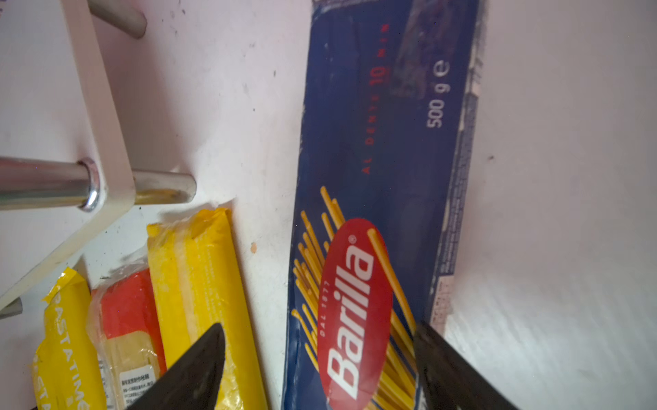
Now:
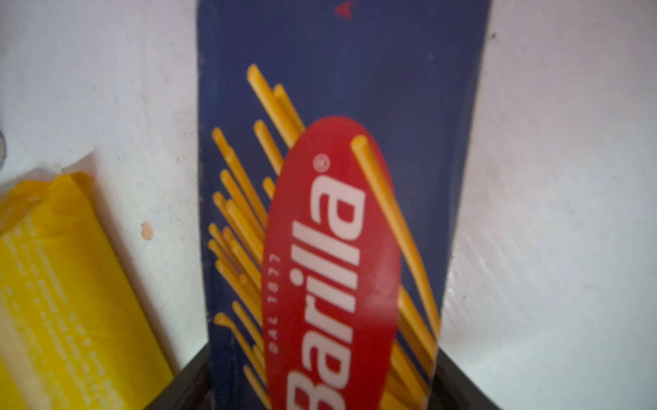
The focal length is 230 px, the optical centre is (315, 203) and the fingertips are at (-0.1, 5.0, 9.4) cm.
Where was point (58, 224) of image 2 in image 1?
[216, 237]
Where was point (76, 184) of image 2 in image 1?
[226, 215]
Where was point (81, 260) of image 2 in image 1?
[222, 258]
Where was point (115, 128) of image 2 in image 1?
[247, 187]
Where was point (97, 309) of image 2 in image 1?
[225, 287]
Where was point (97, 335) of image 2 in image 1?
[223, 301]
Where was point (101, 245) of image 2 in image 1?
[231, 251]
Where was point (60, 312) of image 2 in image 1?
[210, 284]
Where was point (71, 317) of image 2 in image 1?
[215, 288]
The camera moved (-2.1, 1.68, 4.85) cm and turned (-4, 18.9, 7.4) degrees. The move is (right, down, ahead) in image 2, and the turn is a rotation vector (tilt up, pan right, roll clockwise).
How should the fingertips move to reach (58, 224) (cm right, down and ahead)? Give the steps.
Match in image 1: (216, 237)
Lens distortion: small
Corrected for the turn = (216, 237) rotated by (4, -18.9, -7.4) degrees = (115, 247)
Disparity in x = 115 - 58 = 57 px
Pixels from centre = 115 - 315 = -200 px
Depth = (focal length * move right - pixels from centre * move ahead) / disparity = (230 * (-2.1) - (-200) * 4.85) / 57 = (-483 - (-970)) / 57 = 487 / 57 = 8.5 cm
Right of the camera = (x - centre x) * depth / focal length = (58 - 315) * 8.5 / 230 = -9.5 cm
Down from the camera = (y - centre y) * depth / focal length = (224 - 203) * 8.5 / 230 = 0.8 cm
From the fingertips = (right, down, depth) - fingertips = (-9.5, 0.8, 8.5) - (-0.1, 5.0, 9.4) = (-9.4, -4.2, -0.9) cm
Between the fingers? no
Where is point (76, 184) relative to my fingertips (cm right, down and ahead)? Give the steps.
Match in image 1: (226, 215)
Lens distortion: small
Corrected for the turn = (226, 215) rotated by (4, -18.9, -7.4) degrees = (124, 219)
Disparity in x = 124 - 76 = 48 px
Pixels from centre = 124 - 315 = -191 px
Depth = (focal length * move right - pixels from centre * move ahead) / disparity = (230 * (-2.1) - (-191) * 4.85) / 48 = (-483 - (-926.35)) / 48 = 443.35 / 48 = 9.2 cm
Right of the camera = (x - centre x) * depth / focal length = (76 - 315) * 9.2 / 230 = -9.6 cm
Down from the camera = (y - centre y) * depth / focal length = (184 - 203) * 9.2 / 230 = -0.8 cm
From the fingertips = (right, down, depth) - fingertips = (-9.6, -0.8, 9.2) - (-0.1, 5.0, 9.4) = (-9.5, -5.8, -0.2) cm
Between the fingers? no
